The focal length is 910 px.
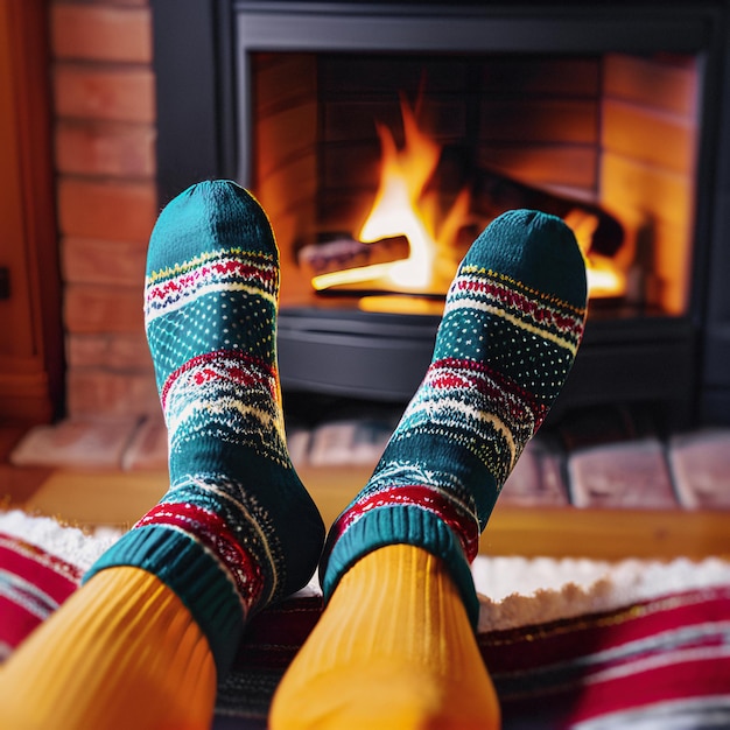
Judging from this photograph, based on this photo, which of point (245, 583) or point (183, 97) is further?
point (183, 97)

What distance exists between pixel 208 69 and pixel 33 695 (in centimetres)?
106

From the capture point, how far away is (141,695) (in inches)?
19.4

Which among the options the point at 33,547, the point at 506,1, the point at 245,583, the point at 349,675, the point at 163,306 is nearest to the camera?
the point at 349,675

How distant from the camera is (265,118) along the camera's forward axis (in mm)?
1383

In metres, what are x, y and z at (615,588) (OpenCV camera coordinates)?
(0.20, 0.18, 0.72)

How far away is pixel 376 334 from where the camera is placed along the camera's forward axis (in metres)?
1.37

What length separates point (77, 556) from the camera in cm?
83

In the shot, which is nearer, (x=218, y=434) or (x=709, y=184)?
(x=218, y=434)

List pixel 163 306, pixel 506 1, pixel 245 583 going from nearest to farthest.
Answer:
1. pixel 245 583
2. pixel 163 306
3. pixel 506 1

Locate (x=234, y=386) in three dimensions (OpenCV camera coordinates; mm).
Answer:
(-127, 21, 882)

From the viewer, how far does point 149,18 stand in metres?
1.34

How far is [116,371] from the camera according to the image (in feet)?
5.00

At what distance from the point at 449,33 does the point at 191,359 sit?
660 millimetres

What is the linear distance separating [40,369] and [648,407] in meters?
1.01

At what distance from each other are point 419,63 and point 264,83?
235 mm

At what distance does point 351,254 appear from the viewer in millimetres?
1458

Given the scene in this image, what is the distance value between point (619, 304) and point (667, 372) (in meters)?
0.13

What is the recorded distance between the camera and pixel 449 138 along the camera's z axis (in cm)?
141

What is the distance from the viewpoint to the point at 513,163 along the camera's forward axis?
144 centimetres

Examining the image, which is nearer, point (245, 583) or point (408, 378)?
point (245, 583)

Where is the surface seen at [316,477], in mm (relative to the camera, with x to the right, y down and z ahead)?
(-71, 165, 1327)

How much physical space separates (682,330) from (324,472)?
1.92ft
